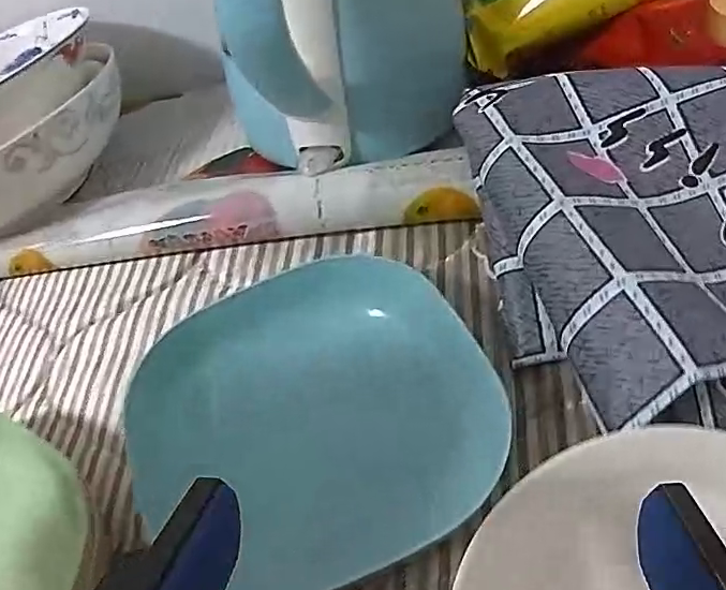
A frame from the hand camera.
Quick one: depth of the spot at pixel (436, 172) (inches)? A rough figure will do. I'd estimate 12 in.
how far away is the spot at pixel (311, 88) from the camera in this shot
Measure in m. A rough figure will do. Maybe 0.29 m.
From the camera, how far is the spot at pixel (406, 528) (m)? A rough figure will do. That's 0.22 m.
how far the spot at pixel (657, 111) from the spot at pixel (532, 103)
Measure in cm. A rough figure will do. ~6 cm
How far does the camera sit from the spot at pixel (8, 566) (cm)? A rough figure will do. About 24 cm.
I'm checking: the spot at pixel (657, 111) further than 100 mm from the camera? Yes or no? Yes
